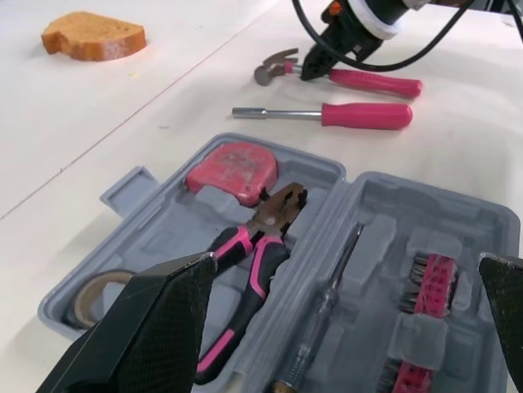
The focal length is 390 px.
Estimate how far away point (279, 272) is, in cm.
23.7
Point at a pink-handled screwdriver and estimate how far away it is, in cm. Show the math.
Pixel: (350, 115)
Edge pixels: (233, 116), (412, 116)
Span in the image = 412 - 233 = 179 px
Real span ≈ 17.4 cm
Depth = focal length · real span / span in the image = 390 · 17.4 / 179 = 37.9 cm
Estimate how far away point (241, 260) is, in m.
0.25
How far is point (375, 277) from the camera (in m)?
0.24
